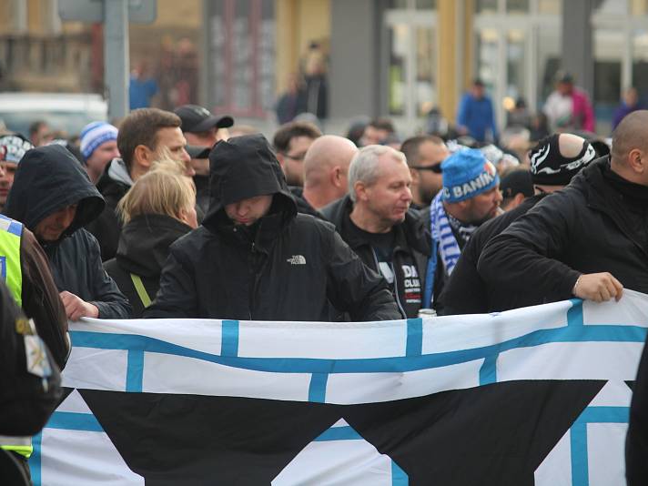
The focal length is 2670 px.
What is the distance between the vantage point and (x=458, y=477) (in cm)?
1025

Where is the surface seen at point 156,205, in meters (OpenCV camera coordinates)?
(-0.79, -0.18, 12.52)

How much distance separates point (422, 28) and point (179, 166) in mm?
47133

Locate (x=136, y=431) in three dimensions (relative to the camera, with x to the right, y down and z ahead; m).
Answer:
(-0.73, 0.74, 10.49)

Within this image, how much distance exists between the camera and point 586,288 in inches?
416

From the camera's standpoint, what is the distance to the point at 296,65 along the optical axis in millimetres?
67331

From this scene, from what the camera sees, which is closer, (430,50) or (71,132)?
(71,132)

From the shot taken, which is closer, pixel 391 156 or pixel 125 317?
pixel 125 317

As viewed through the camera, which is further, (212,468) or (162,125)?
(162,125)

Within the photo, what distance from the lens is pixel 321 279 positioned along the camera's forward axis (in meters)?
10.9

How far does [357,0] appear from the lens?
60.7 m

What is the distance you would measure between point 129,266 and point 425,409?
7.99 ft

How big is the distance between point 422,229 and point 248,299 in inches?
122

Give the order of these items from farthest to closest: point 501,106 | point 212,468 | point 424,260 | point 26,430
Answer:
1. point 501,106
2. point 424,260
3. point 212,468
4. point 26,430

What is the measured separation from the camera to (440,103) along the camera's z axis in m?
57.9

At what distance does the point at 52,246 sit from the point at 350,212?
3.38m

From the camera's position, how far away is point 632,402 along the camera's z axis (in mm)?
7000

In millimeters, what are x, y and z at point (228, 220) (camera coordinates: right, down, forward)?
(-387, -91, 10887)

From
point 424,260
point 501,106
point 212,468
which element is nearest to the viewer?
point 212,468

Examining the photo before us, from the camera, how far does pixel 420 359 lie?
10558mm

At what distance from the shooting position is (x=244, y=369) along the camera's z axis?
416 inches

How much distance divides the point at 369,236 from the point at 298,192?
256 cm

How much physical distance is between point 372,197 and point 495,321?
9.58 ft
